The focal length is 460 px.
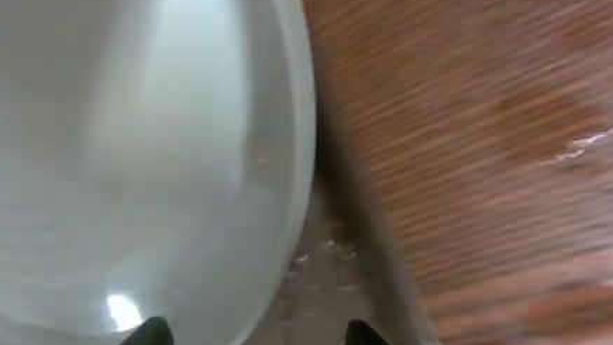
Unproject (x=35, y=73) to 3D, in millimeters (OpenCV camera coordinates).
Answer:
(-77, -28, 122)

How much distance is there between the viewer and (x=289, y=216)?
0.378 ft

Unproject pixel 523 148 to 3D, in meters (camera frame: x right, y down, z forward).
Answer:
(0.051, -0.006, 0.115)

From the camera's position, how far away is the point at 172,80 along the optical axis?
11.5cm

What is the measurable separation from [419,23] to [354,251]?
0.060 meters

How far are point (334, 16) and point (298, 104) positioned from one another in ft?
0.086

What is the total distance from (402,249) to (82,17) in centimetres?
10.4

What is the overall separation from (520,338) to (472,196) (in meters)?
0.039

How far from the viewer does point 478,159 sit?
11.7 centimetres

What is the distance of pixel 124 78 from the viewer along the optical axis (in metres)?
0.118

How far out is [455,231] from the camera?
0.121 meters

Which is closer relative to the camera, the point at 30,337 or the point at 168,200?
the point at 168,200

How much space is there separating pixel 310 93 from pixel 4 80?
0.091 metres

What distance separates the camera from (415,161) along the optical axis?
0.120 metres

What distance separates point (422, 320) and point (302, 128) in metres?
0.061

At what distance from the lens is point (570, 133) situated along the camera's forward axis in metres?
0.112

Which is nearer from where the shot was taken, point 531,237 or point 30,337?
point 531,237

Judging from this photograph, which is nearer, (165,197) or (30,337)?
(165,197)

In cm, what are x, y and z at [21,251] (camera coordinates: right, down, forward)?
(-9.2, 2.6, 13.8)

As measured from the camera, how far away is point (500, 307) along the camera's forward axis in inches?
4.79

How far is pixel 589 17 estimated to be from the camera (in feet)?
0.353
